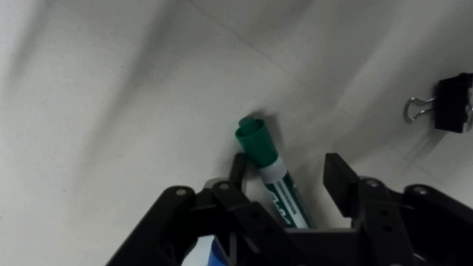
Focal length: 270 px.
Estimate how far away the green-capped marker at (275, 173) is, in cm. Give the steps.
True span ≈ 1.6 cm
Edge pixels: (261, 180), (286, 168)
Span in pixels = √((286 − 261)² + (180 − 168)²) = 28 px
Distance = focal length × true span ÷ span in pixels = 270 × 1.6 ÷ 28 = 15.4 cm
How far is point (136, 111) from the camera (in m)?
0.143
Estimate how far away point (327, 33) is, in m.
0.143
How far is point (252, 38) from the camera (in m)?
0.138
